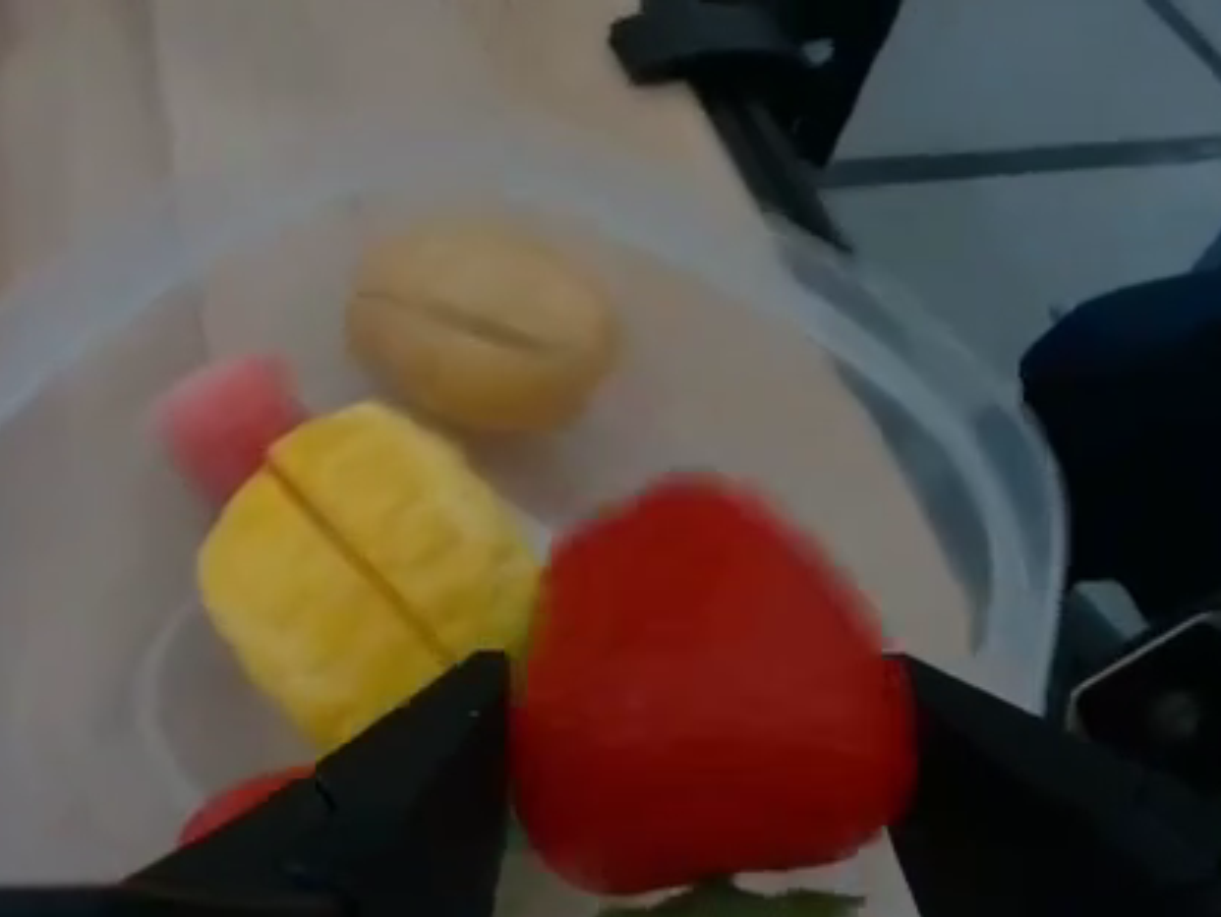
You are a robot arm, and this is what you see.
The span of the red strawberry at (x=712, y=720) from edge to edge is 3 cm.
